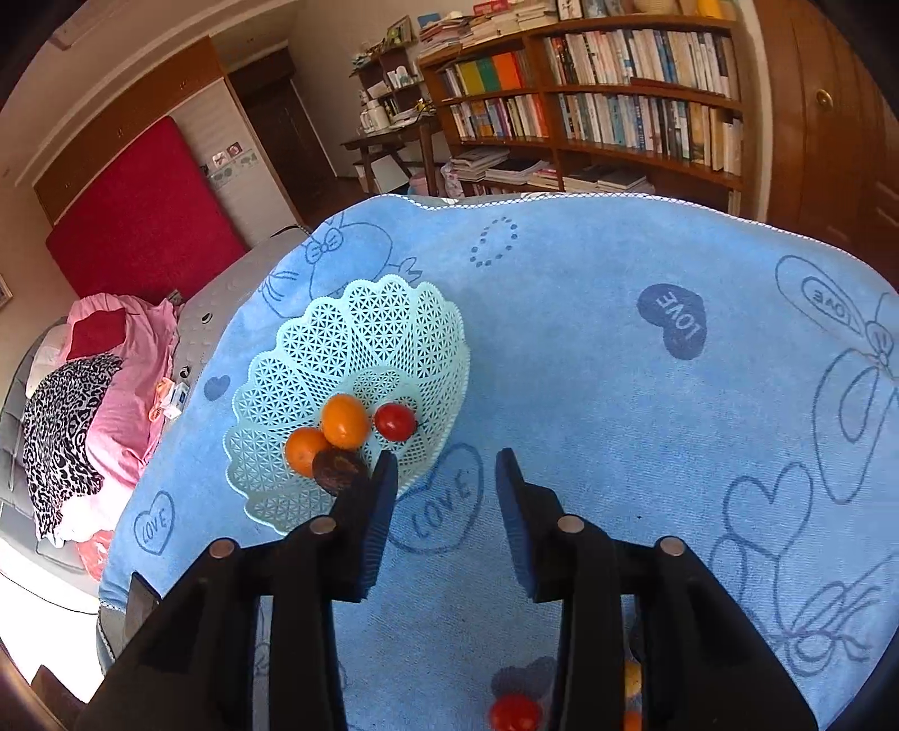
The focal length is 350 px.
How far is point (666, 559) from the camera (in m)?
0.062
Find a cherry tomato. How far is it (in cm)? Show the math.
Pixel: (394, 420)
Opposite edges: (375, 412), (414, 431)
Apparent span = √((414 - 375)² + (431 - 412)²) = 43 px
Actual span ≈ 3.1 cm
Distance from the camera = focal length × actual span / apparent span = 350 × 3.1 / 43 = 25.2 cm
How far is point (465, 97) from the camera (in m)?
1.381
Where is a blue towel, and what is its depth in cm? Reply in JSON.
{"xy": [694, 371], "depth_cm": 20.1}
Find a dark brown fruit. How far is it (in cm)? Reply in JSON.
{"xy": [335, 468], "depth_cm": 22.2}
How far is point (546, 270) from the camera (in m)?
0.314
